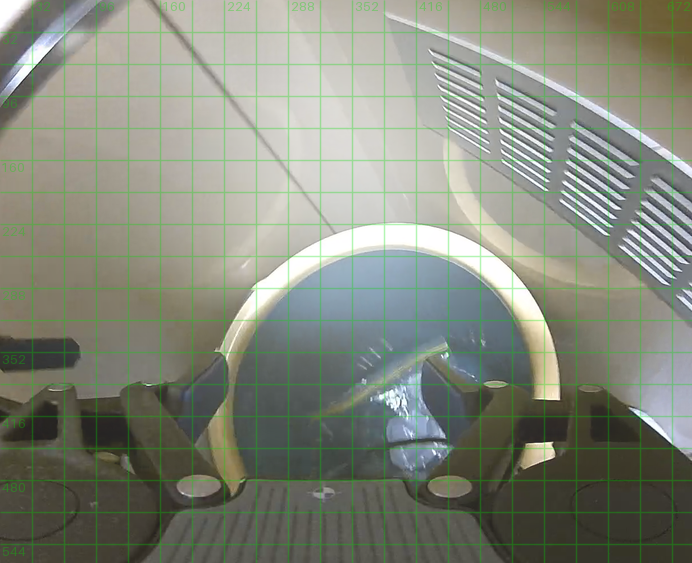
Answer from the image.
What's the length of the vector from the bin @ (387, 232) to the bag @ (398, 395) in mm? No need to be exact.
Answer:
203 mm.
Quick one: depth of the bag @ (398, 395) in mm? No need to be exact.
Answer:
475 mm.
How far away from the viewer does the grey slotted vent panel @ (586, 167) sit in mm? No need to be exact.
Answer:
162 mm.
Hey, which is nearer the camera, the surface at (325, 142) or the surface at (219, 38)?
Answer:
The surface at (219, 38).
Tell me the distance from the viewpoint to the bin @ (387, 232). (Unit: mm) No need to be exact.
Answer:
371 mm.
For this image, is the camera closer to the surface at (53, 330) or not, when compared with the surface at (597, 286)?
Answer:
No.
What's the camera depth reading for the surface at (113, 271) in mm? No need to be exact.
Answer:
303 mm.
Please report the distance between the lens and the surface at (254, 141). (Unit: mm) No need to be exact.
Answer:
317 mm.
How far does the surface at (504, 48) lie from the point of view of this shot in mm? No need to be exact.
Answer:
145 mm.
